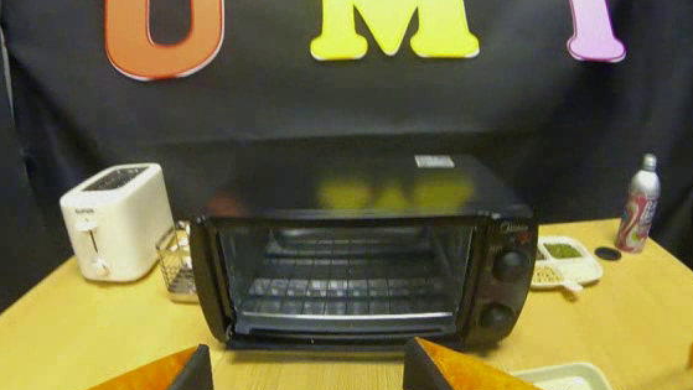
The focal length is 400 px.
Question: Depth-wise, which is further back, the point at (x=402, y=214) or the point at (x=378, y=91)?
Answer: the point at (x=378, y=91)

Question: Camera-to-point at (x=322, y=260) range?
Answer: roughly 50.4 cm

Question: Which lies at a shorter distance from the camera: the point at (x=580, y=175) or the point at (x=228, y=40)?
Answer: the point at (x=228, y=40)

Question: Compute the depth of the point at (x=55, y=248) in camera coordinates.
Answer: roughly 72.8 cm

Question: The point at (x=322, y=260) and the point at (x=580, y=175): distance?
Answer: roughly 62.4 cm

